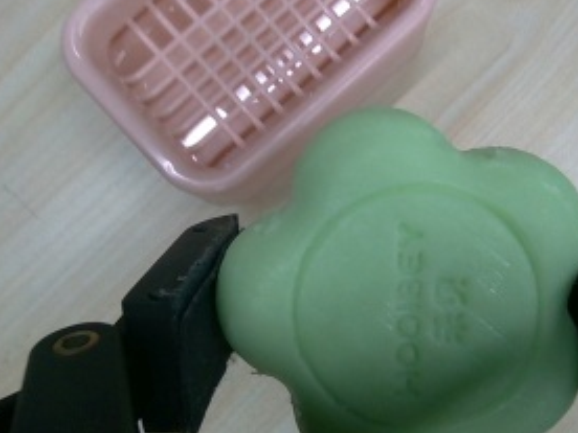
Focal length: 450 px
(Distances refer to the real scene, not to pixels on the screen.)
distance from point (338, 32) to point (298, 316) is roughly 13.8 cm
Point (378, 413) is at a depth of 7.3 cm.
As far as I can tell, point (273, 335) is 7.4 cm from the camera.
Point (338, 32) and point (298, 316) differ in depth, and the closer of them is point (298, 316).
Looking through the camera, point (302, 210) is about 7.3 cm away.
